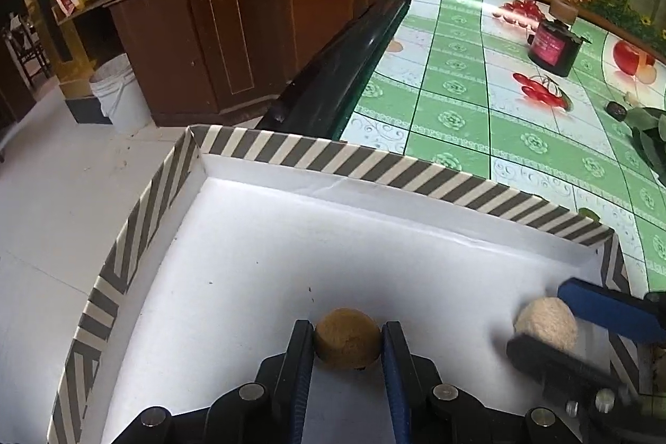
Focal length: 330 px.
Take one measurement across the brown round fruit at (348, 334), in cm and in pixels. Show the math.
Actual span ~ 2.3 cm
Edges: (348, 308), (348, 370)
Apparent span = 370 - 308 = 62 px
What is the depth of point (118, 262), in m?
0.10
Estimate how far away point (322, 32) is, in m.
1.00
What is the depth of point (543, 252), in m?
0.15
